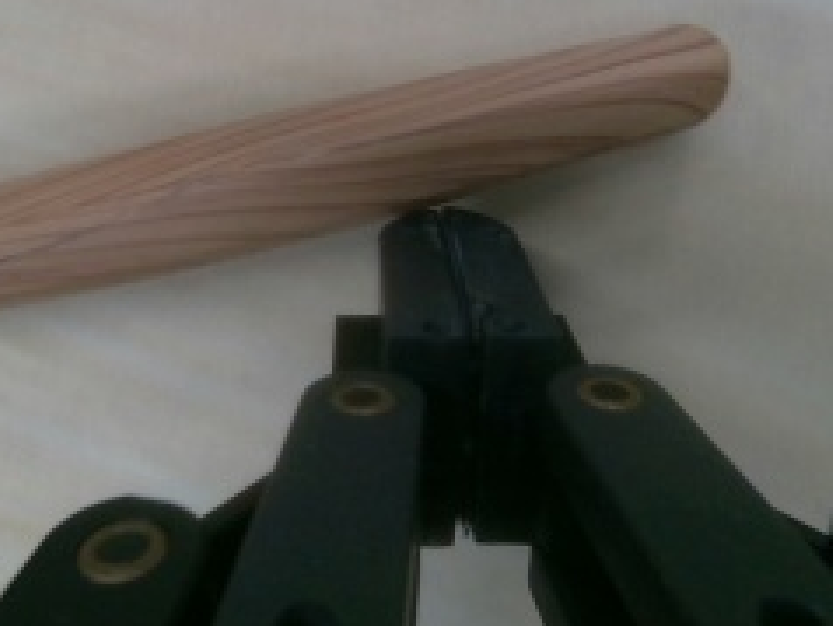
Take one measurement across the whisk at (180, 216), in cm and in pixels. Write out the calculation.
Real size ≈ 1.8 cm
Endpoints: (161, 141), (192, 263)
Size in the image = √((192 − 161)² + (263 − 141)²) = 126 px
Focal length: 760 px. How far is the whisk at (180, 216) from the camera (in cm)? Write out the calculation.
Distance = focal length × real size / size in the image = 760 × 1.8 / 126 = 10.9 cm
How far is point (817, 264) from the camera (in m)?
0.106
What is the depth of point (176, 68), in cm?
12.7
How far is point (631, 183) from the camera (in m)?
0.111
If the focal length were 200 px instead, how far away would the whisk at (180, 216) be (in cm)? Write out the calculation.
Distance = focal length × real size / size in the image = 200 × 1.8 / 126 = 2.9 cm
